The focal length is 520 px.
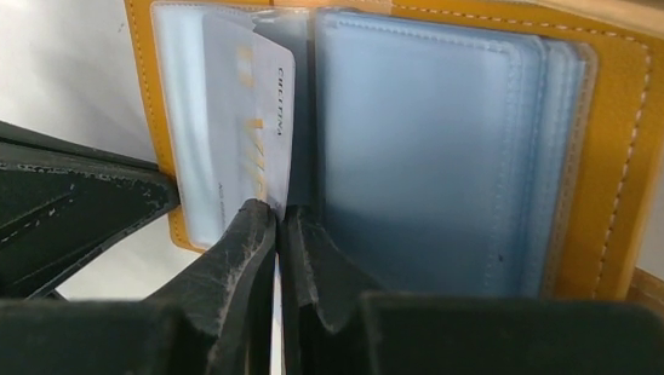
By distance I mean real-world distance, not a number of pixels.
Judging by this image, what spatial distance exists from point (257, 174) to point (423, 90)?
0.061 meters

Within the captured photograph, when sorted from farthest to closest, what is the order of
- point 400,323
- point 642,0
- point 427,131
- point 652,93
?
point 427,131 → point 652,93 → point 642,0 → point 400,323

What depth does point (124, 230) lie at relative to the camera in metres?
0.189

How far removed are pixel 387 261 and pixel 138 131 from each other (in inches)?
4.84

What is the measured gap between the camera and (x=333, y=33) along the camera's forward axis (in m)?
0.122

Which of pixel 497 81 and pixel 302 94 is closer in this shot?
pixel 497 81

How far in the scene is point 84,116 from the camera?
0.229 metres

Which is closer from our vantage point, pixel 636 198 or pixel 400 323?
pixel 400 323

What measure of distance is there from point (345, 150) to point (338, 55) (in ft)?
0.078

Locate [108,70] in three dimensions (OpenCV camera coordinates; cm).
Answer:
(-9.2, -4.8, 20.4)

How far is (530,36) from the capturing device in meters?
0.101

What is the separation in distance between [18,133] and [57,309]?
17.3cm

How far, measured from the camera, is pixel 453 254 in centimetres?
12.6

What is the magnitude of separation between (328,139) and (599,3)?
78mm

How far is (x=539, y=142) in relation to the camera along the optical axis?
105 millimetres

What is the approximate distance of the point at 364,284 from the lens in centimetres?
9.0

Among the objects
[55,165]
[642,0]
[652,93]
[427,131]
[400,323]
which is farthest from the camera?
[55,165]

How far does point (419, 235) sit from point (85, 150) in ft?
0.420

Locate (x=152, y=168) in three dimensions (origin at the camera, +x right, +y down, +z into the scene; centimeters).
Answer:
(-6.9, -0.7, 19.6)

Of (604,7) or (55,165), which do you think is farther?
(55,165)

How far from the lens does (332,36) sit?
122mm

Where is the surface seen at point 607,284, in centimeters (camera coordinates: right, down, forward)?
(5.5, 1.9, 11.2)

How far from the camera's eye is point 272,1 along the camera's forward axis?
0.138m
